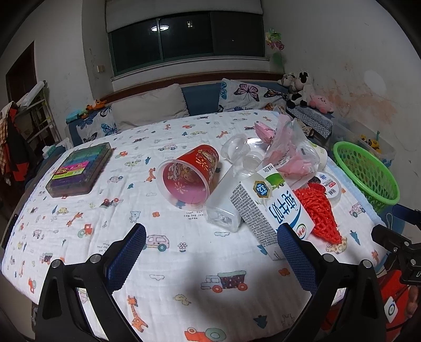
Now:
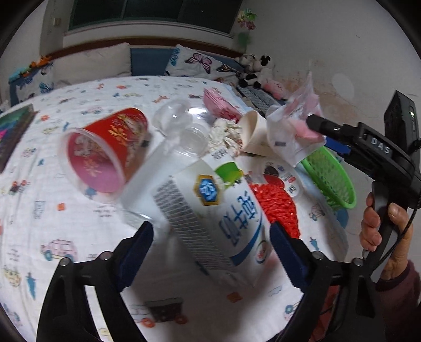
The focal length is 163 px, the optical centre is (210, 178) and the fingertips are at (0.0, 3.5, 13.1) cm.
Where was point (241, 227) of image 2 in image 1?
[284, 212]
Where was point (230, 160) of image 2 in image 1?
[275, 172]
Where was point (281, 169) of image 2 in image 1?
[323, 177]
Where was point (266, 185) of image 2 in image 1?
[306, 188]
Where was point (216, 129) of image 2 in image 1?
[269, 153]
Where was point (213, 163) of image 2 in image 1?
[264, 174]
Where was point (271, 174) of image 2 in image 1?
[314, 182]
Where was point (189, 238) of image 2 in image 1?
[252, 221]
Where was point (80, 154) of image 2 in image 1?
[171, 178]
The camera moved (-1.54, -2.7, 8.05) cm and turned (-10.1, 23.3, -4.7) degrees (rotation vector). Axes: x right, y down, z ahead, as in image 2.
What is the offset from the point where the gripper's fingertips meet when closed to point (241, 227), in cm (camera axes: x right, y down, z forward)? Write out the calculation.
Same point in image 1: (284, 212)
Lens distortion: small
Corrected for the turn = (284, 212) rotated by (10.1, -23.3, 4.7) degrees = (211, 184)
Parallax in y = 184 - 227 = -43 px
Pixels from centre = 184 - 178 = 6 px
Depth = (focal length · move down - pixels from centre · move ahead) / parallax = (163 · (-2.7) - 6 · 8.05) / (-43) = (-440.1 - 48.3) / (-43) = -488.4 / (-43) = 11.4 cm
Right of the camera ≈ 2.3 cm
Down from the camera ≈ 3.5 cm
From the fingertips = (right, down, depth) - fingertips = (2.3, 3.5, 11.4) - (0.0, 3.5, 13.1) = (2.3, 0.0, -1.7) cm
Between the fingers? maybe
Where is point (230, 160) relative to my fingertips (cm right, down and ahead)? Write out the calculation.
Same point in image 1: (275, 172)
Lens distortion: too large to triangulate
Depth ≈ 13.8 cm
Right of the camera = (x - centre x) · depth / focal length = (230 - 210) · 13.8 / 163 = 1.7 cm
Down from the camera = (y - centre y) · depth / focal length = (160 - 178) · 13.8 / 163 = -1.5 cm
From the fingertips = (right, down, depth) - fingertips = (1.7, -1.5, 13.8) - (0.0, 3.5, 13.1) = (1.7, -5.0, 0.7) cm
Between the fingers? no
